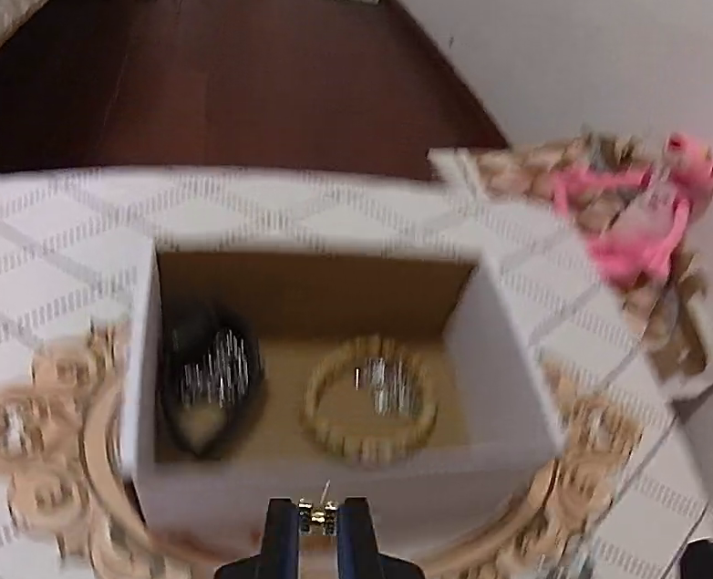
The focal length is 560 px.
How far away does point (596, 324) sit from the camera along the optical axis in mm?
403

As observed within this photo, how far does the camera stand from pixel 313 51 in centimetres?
174.5

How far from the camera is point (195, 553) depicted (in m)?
0.23

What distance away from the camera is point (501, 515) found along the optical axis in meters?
0.28

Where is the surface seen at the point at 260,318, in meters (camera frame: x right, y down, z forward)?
(-0.053, 0.016, 0.304)

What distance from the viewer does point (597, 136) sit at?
975mm

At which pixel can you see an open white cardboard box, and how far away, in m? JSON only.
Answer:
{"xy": [508, 341], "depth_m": 0.275}

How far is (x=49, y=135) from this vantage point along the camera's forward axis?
116.0 centimetres

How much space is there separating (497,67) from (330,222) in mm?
1240

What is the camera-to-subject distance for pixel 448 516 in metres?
0.26

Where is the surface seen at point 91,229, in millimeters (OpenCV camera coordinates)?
(-180, -46, 354)

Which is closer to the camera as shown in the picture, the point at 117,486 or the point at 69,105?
the point at 117,486

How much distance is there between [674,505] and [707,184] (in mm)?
629

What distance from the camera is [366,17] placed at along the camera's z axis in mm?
2125

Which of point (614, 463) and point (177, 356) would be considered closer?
point (177, 356)

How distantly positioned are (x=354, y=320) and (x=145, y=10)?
1.99m

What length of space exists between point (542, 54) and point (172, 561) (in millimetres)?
1327

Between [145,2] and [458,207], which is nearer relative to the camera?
[458,207]

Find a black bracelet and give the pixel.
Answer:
(209,383)

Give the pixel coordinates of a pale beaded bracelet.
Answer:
[371,400]
